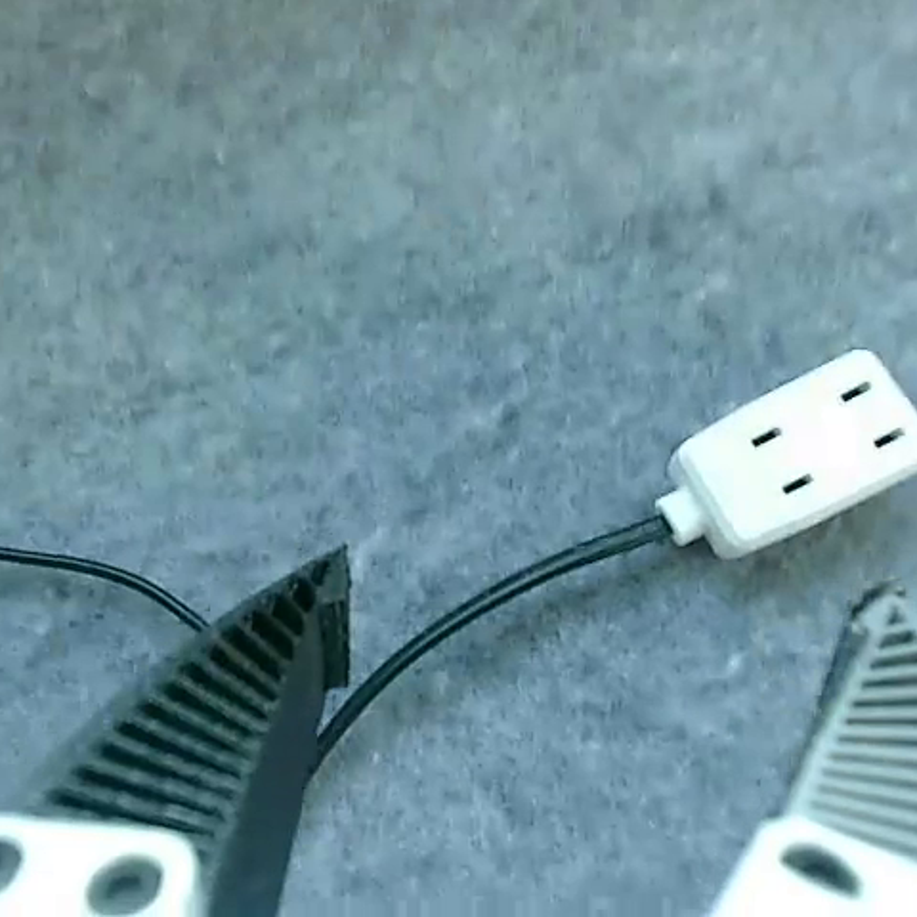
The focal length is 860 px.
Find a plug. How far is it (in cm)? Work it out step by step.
Position in the image: (837, 434)
Opposite edges: (761, 400), (820, 520)
Apparent size = √((820 - 761)² + (520 - 400)²) = 134 px
Real size ≈ 2.8 cm
Distance from the camera = focal length × real size / apparent size = 860 × 2.8 / 134 = 18.0 cm
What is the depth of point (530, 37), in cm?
23.9
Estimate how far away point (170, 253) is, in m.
0.240
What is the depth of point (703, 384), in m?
0.211
